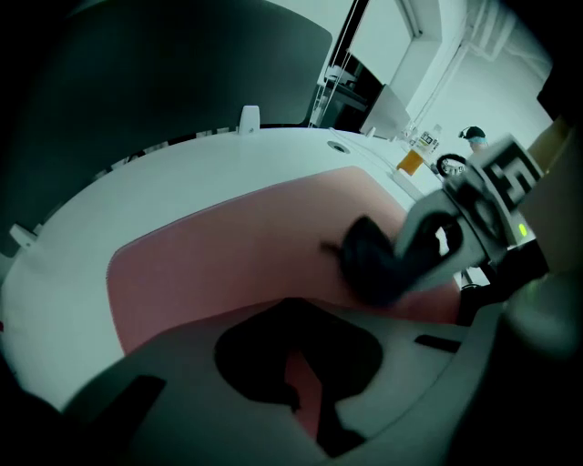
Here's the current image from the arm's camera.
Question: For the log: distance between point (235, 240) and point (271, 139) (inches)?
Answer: ~9.2 inches

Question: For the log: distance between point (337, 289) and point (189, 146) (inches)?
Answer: ~11.6 inches

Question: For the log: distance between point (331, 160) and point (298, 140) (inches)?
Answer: ~3.5 inches

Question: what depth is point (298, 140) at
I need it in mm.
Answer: Roughly 274 millimeters from the viewpoint.

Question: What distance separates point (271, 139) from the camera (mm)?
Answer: 245 millimeters.

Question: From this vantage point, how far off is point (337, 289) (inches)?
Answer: About 4.6 inches.

